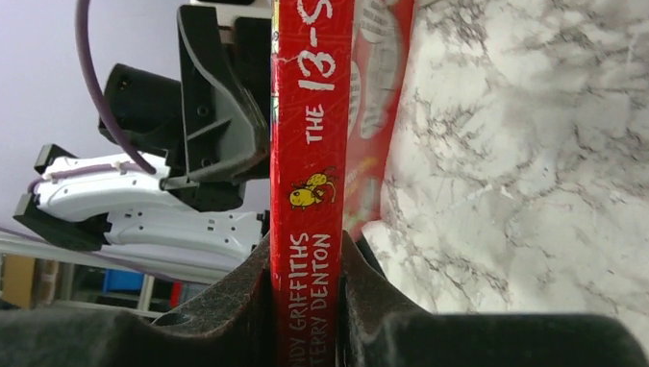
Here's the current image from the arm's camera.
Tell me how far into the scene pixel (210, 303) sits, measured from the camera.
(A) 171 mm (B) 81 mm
B
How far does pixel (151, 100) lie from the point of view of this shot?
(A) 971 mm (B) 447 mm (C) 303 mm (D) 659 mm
C
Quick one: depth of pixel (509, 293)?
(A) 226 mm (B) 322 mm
B
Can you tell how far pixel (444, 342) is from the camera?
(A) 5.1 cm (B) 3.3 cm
B
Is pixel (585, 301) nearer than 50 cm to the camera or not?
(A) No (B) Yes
B
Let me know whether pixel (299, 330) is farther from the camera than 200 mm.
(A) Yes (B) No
B
